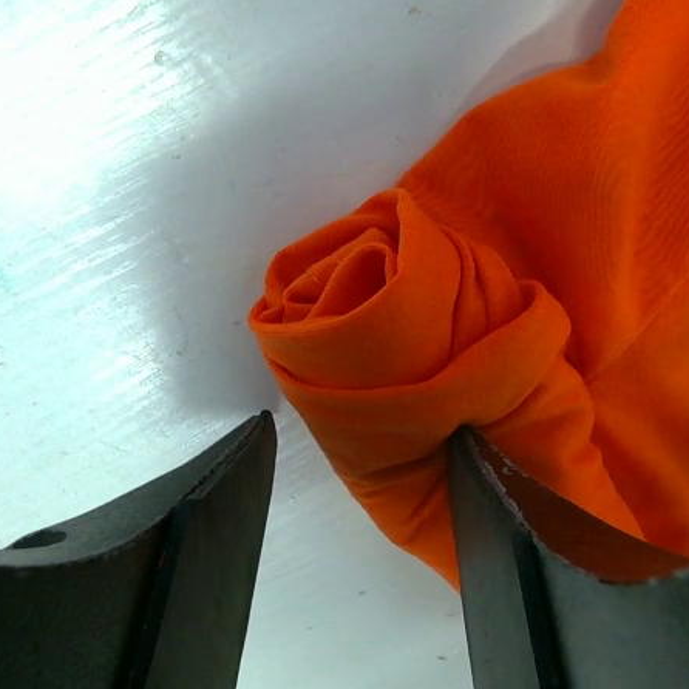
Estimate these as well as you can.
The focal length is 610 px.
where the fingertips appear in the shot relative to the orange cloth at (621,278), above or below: below
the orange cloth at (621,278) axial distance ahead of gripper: 2.4 cm
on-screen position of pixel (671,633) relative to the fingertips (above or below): below
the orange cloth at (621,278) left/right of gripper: right
